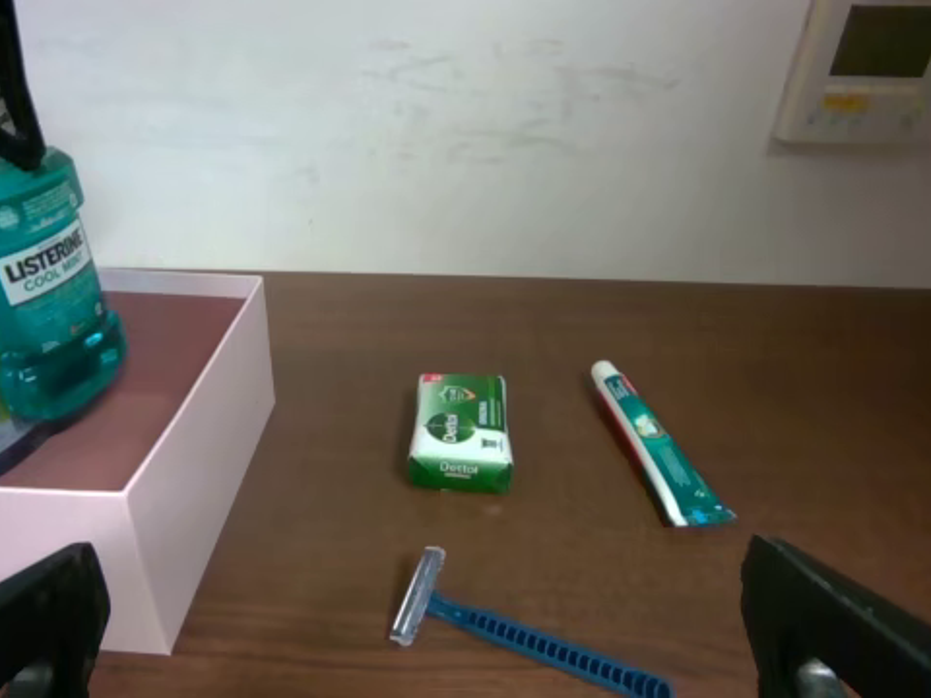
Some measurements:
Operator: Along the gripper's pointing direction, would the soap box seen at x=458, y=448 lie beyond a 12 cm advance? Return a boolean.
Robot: True
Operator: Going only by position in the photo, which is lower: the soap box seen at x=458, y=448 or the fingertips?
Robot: The fingertips
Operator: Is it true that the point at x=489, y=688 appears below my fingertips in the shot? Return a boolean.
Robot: True
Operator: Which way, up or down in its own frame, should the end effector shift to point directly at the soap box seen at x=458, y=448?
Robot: down
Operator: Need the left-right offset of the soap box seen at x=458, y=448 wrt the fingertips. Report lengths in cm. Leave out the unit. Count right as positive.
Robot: +2.7
